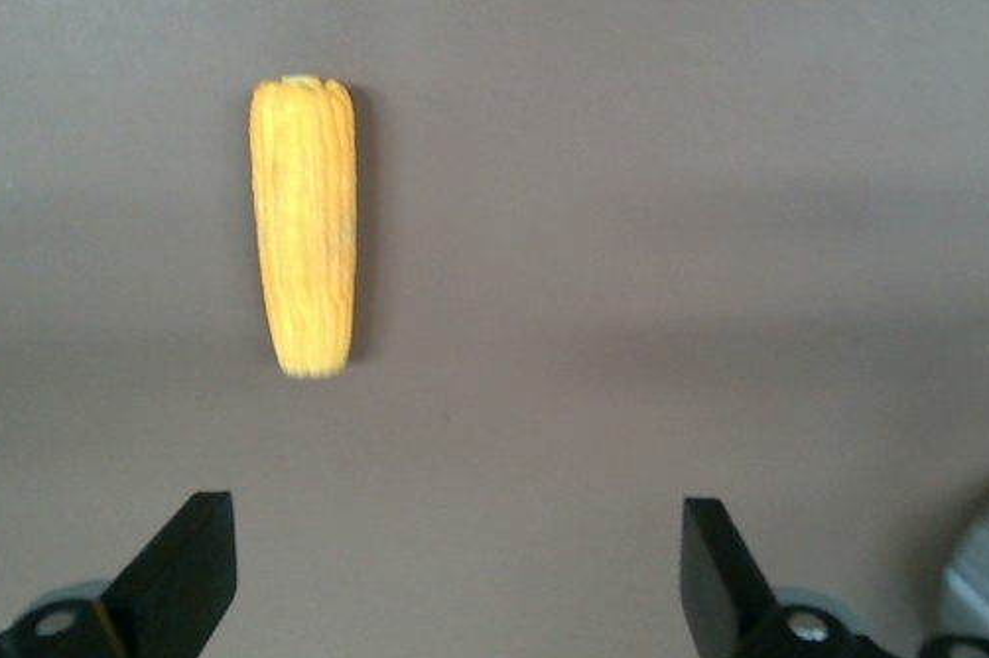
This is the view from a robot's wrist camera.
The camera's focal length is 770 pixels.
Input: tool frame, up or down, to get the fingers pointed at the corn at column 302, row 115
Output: up
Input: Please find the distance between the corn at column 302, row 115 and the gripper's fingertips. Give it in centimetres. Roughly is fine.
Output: 25
